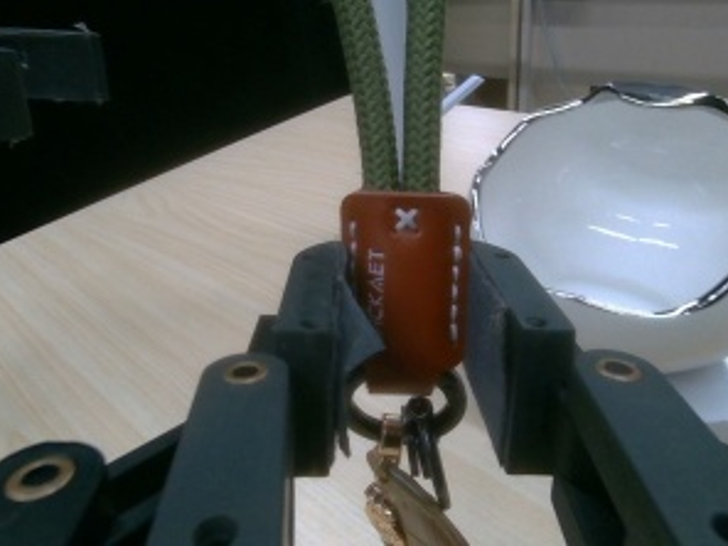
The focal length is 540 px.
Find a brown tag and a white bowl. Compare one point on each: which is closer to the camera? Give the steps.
Brown tag: at (407, 227), depth ≈ 7.8 cm
White bowl: at (643, 195), depth ≈ 27.0 cm
Comparison: 7.8 < 27.0
Answer: brown tag
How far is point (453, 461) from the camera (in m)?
0.23
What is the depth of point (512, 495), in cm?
20.8
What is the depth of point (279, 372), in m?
0.07
